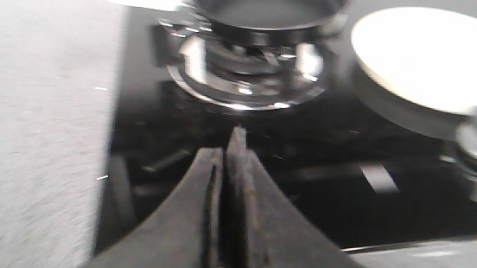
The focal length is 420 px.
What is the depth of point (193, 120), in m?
0.399
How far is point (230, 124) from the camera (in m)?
0.393
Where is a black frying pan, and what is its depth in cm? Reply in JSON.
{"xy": [259, 3], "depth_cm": 45.9}
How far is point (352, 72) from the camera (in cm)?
46.2
